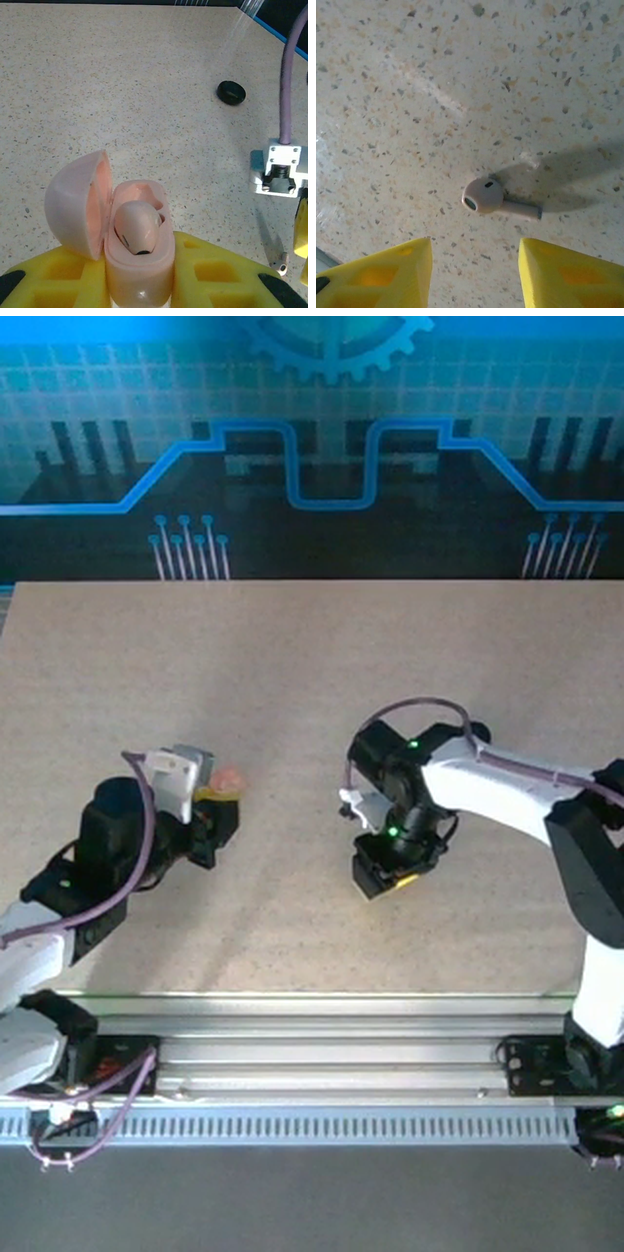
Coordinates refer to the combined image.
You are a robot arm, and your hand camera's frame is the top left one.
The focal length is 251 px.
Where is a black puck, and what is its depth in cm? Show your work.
Pixel: (231, 92)
Opposite edges: (217, 86), (244, 100)
Size in pixels = √((244 − 217)² + (100 − 86)²) = 30 px
True size ≈ 4.9 cm
Distance = focal length × true size / size in pixels = 251 × 4.9 / 30 = 41.0 cm
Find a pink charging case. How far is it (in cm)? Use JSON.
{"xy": [140, 260], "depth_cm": 6.4}
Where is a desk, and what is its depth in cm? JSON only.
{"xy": [61, 95], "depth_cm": 33.9}
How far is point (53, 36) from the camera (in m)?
0.418
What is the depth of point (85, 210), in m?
0.061
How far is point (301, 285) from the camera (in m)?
0.255
